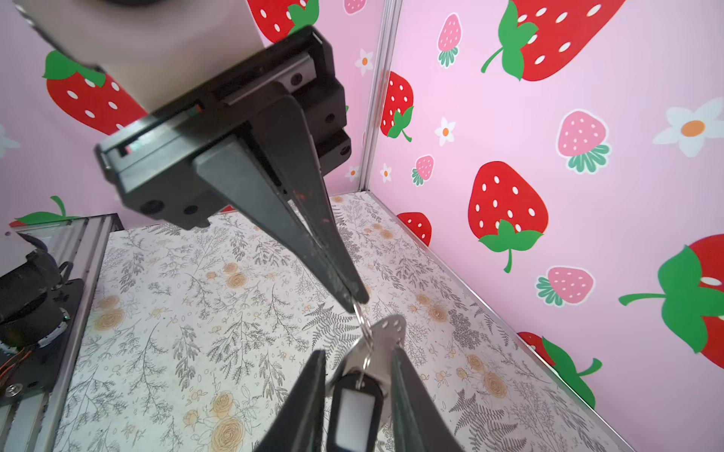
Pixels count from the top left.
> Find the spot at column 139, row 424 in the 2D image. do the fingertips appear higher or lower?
Higher
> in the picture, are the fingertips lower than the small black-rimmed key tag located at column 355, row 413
No
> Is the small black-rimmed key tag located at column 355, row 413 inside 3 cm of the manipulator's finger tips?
Yes
